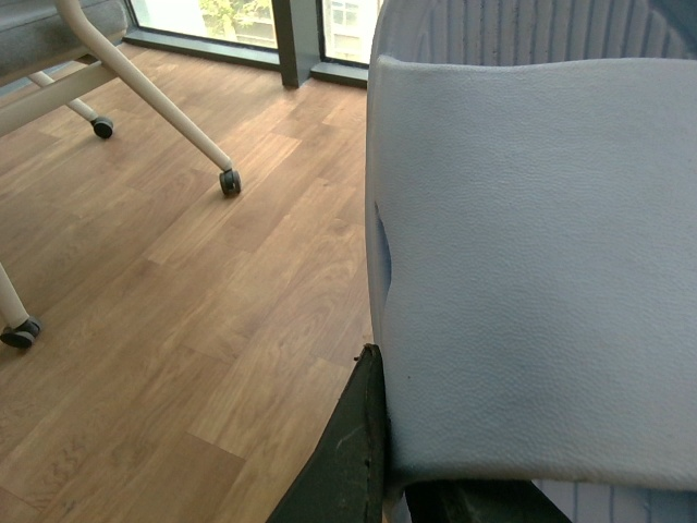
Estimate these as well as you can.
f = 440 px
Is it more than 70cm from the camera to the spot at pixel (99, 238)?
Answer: Yes.
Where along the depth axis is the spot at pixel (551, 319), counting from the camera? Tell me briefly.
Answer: I'd say 6.3cm.
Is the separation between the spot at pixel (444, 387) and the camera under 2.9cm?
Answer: No.
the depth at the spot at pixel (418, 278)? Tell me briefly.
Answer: Close to 7.3cm.
